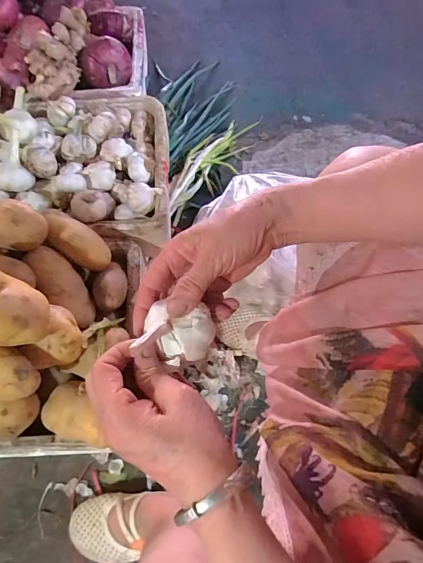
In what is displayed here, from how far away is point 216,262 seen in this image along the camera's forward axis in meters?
0.296

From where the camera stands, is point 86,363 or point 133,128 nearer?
point 86,363

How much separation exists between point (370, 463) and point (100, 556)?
0.514 m

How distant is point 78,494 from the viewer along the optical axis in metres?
0.661

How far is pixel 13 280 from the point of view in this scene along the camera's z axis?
0.399m

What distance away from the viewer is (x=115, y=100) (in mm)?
676

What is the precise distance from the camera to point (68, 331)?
1.415ft

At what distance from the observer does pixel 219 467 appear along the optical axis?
0.771 feet

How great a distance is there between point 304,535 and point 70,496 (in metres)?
0.532

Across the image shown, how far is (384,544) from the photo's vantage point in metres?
0.263

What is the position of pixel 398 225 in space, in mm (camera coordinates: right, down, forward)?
(158, -48, 316)

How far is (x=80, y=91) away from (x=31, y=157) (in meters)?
0.215

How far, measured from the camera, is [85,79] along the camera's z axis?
681mm

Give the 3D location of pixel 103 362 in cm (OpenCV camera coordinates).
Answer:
(-7.8, 5.8, 26.3)

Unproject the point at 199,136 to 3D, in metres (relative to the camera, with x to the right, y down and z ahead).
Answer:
(-0.033, -0.395, 0.977)

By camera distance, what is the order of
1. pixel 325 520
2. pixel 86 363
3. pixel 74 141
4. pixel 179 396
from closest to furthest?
pixel 179 396, pixel 325 520, pixel 86 363, pixel 74 141

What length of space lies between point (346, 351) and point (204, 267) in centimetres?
17.3

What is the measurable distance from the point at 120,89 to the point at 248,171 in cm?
37.9

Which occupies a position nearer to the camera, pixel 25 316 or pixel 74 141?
pixel 25 316

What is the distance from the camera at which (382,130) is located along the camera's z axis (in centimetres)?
100.3

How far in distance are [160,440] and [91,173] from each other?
0.479m

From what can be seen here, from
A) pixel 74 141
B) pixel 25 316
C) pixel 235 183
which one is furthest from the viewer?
pixel 235 183

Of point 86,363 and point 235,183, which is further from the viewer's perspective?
point 235,183
